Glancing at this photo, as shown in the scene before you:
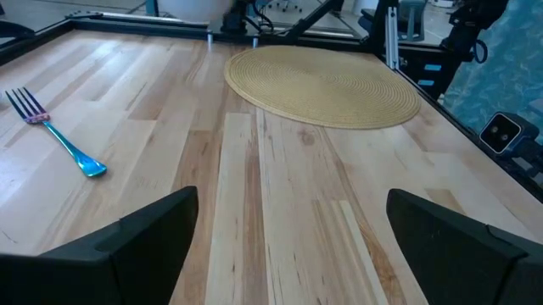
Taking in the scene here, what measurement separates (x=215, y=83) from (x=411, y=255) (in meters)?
0.459

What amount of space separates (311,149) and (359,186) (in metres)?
0.081

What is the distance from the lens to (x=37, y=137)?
1.057 feet

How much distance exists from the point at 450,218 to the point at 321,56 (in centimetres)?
66.9

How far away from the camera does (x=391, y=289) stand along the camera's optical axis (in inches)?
8.76

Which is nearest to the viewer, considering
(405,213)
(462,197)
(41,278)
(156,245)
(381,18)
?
(41,278)

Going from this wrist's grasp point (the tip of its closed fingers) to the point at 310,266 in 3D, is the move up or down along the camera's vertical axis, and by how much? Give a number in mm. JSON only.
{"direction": "down", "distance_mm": 75}

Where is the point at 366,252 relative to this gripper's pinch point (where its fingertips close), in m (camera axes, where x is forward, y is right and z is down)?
(0.138, 0.074, 0.069)

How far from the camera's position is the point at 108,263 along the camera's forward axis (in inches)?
2.23

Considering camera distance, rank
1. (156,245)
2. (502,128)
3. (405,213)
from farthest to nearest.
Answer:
(502,128), (405,213), (156,245)

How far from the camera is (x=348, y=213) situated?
28.2 centimetres

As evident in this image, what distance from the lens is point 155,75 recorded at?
492mm

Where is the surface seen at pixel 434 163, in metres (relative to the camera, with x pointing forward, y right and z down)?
(0.370, 0.219, 0.011)

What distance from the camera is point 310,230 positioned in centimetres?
26.0

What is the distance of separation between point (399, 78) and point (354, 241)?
49.4 cm

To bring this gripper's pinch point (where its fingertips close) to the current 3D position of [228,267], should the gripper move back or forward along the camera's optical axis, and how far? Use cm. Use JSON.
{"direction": "forward", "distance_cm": 11.3}

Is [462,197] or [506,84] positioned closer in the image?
[462,197]

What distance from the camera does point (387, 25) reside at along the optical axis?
673 mm

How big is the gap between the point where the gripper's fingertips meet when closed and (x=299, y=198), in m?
0.184

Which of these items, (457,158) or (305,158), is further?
(457,158)

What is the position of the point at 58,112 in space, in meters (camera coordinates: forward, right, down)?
(0.368, -0.292, -0.058)

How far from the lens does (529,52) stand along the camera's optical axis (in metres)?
1.856

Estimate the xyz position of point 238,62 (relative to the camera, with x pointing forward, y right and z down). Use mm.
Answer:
(589, -75, -199)

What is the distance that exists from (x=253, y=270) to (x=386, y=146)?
26.6 centimetres

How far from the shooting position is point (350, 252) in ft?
0.807

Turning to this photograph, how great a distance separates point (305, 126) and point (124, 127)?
246 mm

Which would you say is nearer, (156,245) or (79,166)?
(156,245)
